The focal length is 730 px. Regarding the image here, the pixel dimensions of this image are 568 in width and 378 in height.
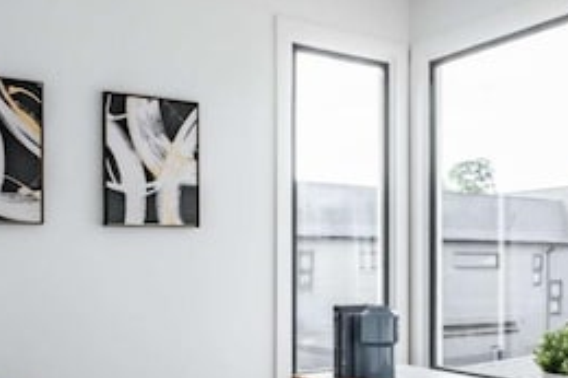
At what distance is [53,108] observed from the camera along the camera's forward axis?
137 inches

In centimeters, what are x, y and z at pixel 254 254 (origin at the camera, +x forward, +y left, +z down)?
(399, 16, 37)

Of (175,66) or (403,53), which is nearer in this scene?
(175,66)

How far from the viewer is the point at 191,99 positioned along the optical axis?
3.87 metres

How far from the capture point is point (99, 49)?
143 inches

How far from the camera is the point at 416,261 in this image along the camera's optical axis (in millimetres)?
4541

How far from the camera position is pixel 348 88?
4.54m

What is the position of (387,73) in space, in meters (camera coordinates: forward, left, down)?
(4.67, -0.66, -0.72)

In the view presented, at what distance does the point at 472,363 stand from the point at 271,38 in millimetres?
2224

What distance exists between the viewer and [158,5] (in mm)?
3836

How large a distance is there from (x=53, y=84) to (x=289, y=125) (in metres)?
1.30

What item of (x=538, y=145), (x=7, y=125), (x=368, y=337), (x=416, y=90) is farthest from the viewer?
(x=416, y=90)

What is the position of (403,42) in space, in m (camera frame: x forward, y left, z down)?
(4.72, -0.76, -0.91)

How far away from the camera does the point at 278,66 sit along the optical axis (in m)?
4.17

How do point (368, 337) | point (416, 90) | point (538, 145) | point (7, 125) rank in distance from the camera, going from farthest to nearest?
point (416, 90)
point (538, 145)
point (7, 125)
point (368, 337)

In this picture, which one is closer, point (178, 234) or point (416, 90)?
point (178, 234)

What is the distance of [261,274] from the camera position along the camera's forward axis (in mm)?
4003

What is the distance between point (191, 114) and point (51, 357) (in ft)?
4.53

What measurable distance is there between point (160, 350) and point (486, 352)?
74.7 inches

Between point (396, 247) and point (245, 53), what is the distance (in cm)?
150

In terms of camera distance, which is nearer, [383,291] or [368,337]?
[368,337]

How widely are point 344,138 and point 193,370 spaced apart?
1681 mm

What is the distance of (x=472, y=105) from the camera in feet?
14.4
